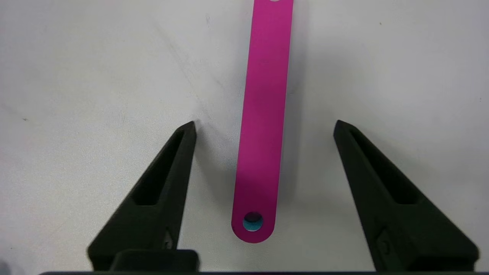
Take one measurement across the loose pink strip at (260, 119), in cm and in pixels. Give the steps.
Actual size ≈ 1.9 cm
Opposite edges: (241, 118), (284, 122)
Size in the image = √((284 - 241)² + (122 - 118)²) = 43 px
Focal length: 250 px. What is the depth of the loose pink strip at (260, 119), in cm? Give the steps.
Distance = focal length · actual size / size in the image = 250 · 1.9 / 43 = 11.0 cm
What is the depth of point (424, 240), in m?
0.07
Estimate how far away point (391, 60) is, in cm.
13.6
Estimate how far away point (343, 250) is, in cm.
12.2
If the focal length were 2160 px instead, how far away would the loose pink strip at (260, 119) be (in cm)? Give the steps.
Distance = focal length · actual size / size in the image = 2160 · 1.9 / 43 = 95.4 cm
